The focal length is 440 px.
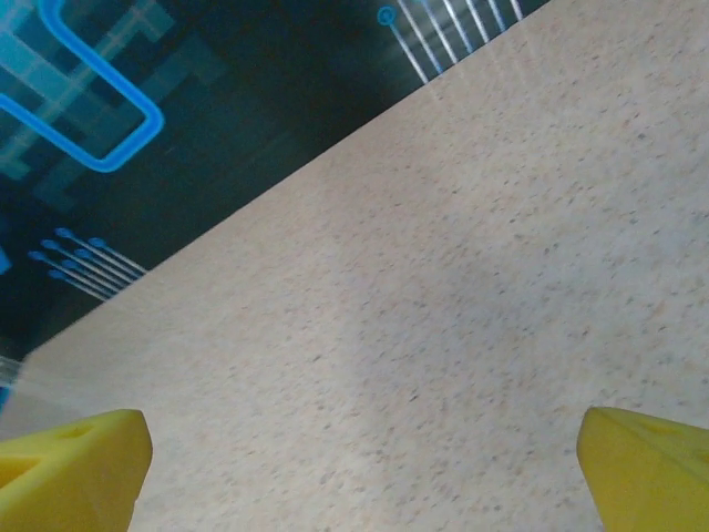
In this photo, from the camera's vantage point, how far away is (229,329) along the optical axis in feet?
1.510

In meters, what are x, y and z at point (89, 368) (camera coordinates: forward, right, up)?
(0.621, -0.386, -0.142)

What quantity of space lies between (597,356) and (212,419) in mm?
327

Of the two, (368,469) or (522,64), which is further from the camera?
(522,64)

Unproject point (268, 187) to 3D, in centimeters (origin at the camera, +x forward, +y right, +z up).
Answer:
(57.6, -11.6, 11.0)

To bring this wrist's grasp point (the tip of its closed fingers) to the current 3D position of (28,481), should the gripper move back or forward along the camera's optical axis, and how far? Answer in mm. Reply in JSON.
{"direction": "back", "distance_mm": 29}

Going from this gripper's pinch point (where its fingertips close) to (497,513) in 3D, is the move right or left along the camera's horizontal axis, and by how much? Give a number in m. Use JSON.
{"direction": "right", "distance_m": 0.073}

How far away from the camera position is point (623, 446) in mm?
79

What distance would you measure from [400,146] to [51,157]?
426 millimetres

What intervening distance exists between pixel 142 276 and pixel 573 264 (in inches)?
24.76

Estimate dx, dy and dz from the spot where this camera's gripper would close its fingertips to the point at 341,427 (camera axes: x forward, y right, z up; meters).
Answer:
(0.219, -0.012, -0.078)

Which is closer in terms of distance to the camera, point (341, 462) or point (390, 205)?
point (341, 462)

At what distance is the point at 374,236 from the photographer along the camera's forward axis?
401mm

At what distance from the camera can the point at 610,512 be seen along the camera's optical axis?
8.3 cm

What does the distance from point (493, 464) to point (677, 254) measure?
15.6cm

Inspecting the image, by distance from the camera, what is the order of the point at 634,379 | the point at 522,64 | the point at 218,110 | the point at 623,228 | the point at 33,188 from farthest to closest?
the point at 33,188 → the point at 218,110 → the point at 522,64 → the point at 623,228 → the point at 634,379

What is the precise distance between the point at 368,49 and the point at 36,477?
47.6 cm

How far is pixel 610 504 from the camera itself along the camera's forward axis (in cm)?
8.3

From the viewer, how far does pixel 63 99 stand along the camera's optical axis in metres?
0.475

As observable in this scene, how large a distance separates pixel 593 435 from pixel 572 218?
23.4 centimetres

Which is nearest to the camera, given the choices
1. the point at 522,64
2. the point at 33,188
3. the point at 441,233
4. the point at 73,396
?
the point at 441,233

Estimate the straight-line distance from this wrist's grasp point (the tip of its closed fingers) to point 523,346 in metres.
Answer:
0.199

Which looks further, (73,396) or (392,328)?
(73,396)

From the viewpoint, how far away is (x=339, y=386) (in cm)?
33.3

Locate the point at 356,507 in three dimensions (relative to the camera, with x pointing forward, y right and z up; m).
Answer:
(0.273, 0.000, -0.150)

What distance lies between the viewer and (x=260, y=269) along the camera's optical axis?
486 millimetres

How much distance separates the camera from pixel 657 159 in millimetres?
276
